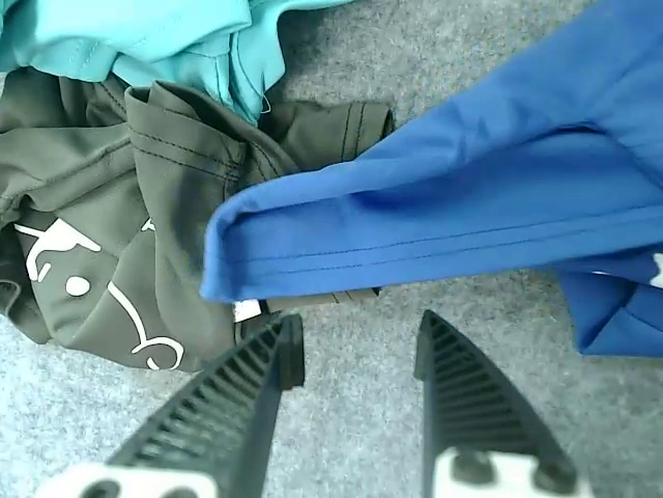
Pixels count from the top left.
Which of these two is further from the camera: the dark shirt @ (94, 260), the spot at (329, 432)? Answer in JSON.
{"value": "spot at (329, 432)"}
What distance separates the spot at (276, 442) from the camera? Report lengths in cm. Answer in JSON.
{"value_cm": 25.4}
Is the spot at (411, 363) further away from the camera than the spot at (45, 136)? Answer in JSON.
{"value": true}
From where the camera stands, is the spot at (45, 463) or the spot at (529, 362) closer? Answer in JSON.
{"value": "spot at (529, 362)"}
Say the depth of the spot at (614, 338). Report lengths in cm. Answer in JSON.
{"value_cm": 21.5}
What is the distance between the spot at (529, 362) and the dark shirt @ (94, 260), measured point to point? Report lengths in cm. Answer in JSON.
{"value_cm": 21.4}
